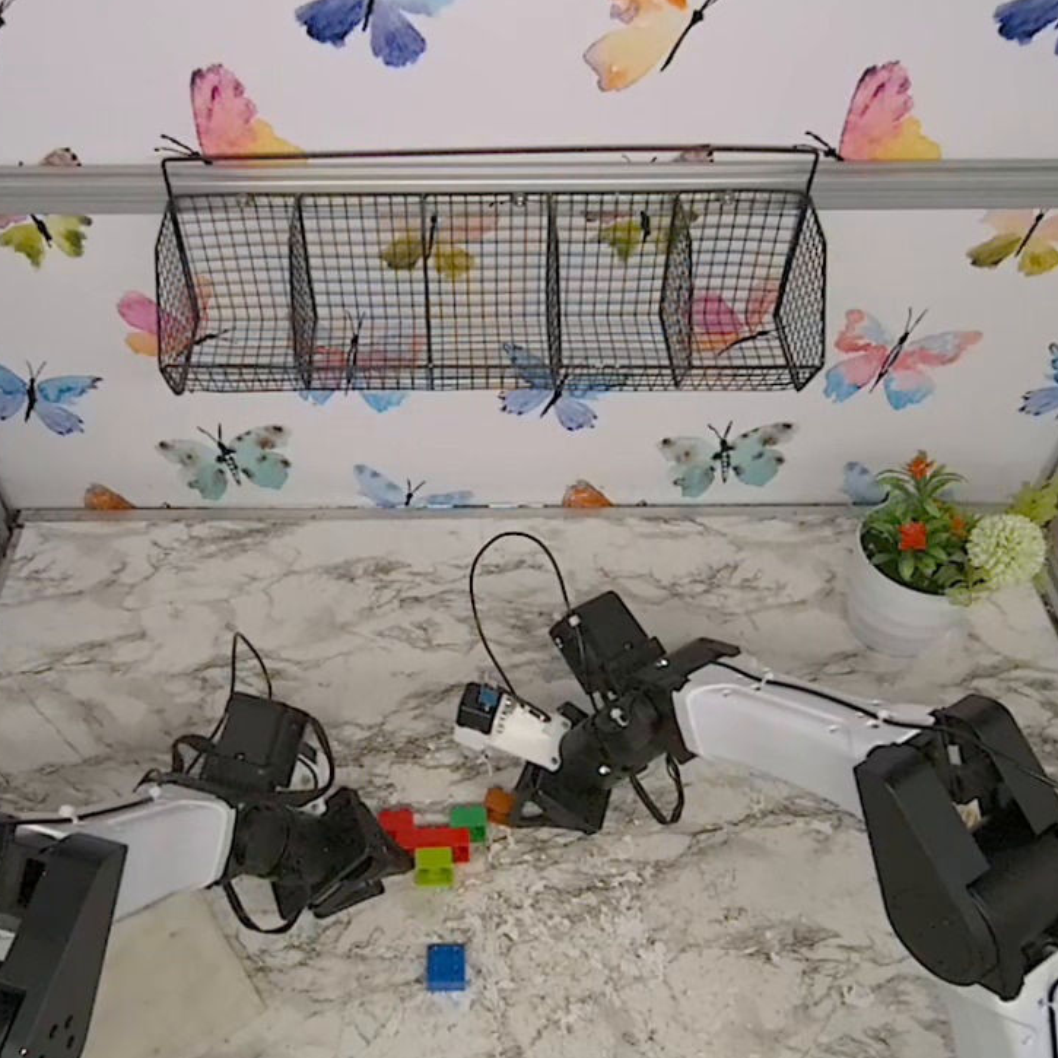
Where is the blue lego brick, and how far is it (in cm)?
(448, 963), 89.5 cm
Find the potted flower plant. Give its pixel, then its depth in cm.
(918, 564), 100.7 cm
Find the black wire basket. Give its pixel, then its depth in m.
(348, 266), 0.992 m
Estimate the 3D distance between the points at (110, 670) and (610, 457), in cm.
58.1
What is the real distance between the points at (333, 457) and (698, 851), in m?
0.582
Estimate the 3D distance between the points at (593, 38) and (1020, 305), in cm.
49.6
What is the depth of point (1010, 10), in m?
0.869
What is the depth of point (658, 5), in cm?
86.5
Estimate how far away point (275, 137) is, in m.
0.946
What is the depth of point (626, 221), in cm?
95.8
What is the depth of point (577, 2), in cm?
86.6
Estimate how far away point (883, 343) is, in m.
1.112
